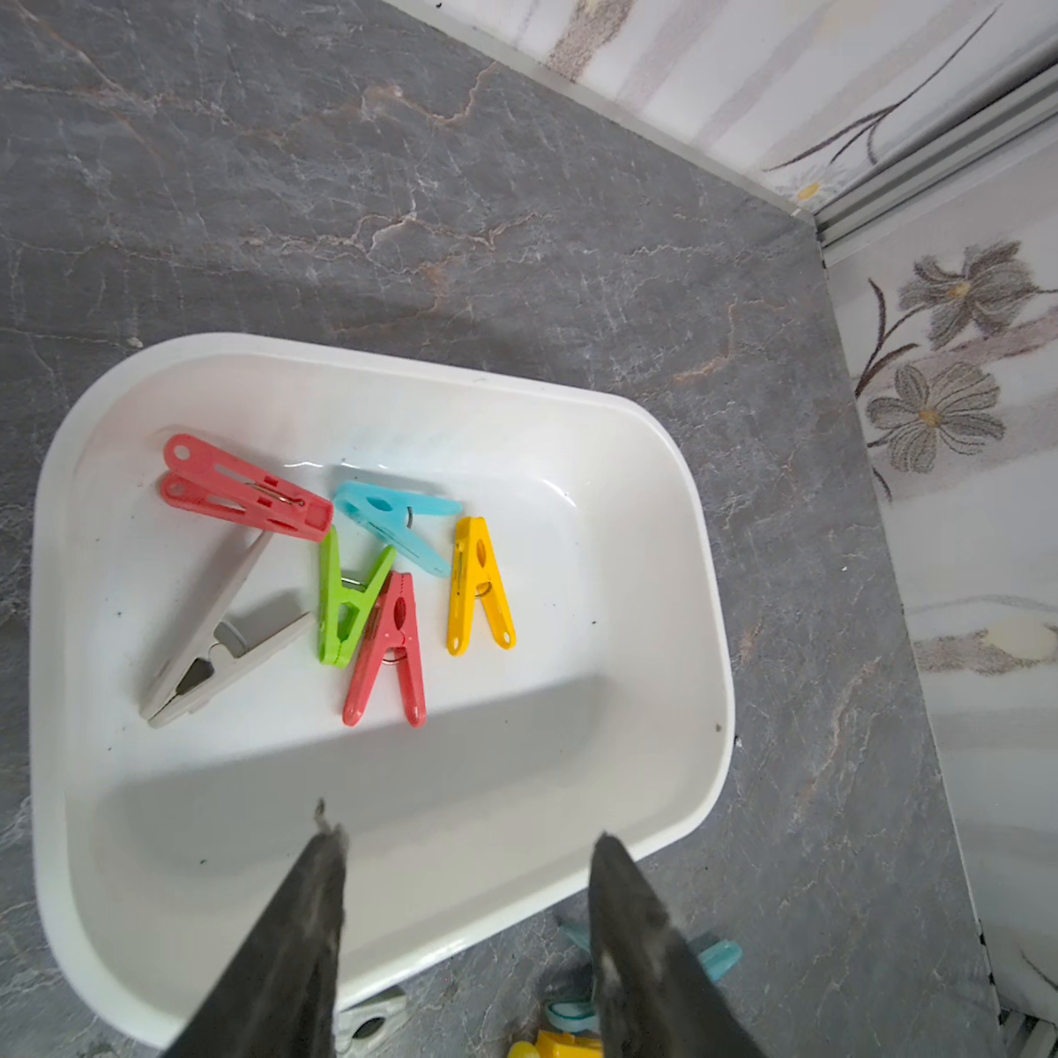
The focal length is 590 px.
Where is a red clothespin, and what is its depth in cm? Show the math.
Location: (220, 487)
Edges: (166, 463), (323, 537)
Apparent size = sqrt((323 - 166)^2 + (537 - 463)^2) = 174 px
Real size ≈ 5.2 cm
Depth = focal length * real size / apparent size = 590 * 5.2 / 174 = 17.6 cm
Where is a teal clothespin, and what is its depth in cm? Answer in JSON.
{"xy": [373, 504], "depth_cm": 23.4}
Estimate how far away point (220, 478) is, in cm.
18.4
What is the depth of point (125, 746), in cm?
17.8
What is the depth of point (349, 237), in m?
0.27
